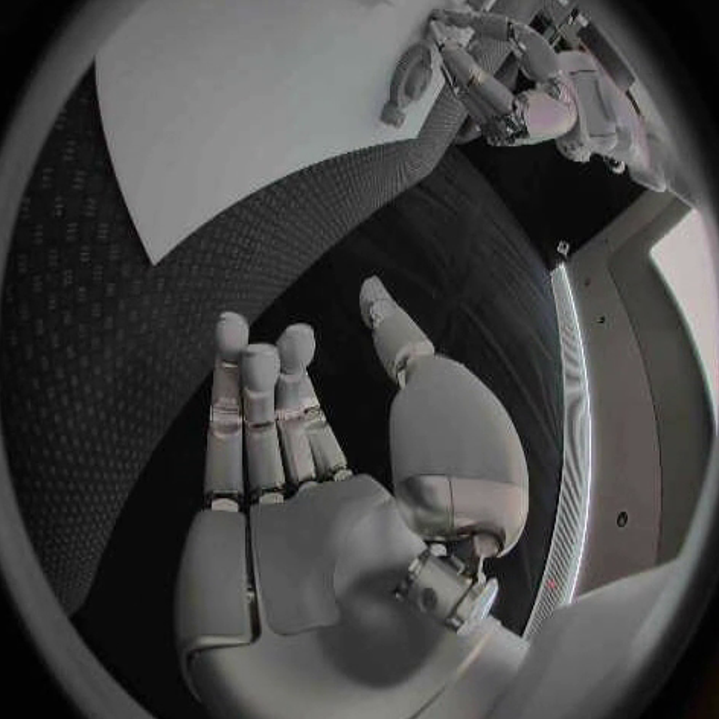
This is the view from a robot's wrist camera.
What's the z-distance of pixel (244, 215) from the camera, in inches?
4.7 in
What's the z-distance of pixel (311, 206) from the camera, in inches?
7.3 in
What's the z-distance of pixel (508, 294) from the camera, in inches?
42.5 in
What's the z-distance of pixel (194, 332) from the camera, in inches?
5.6 in
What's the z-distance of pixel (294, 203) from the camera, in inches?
6.3 in
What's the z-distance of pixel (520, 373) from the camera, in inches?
36.1 in
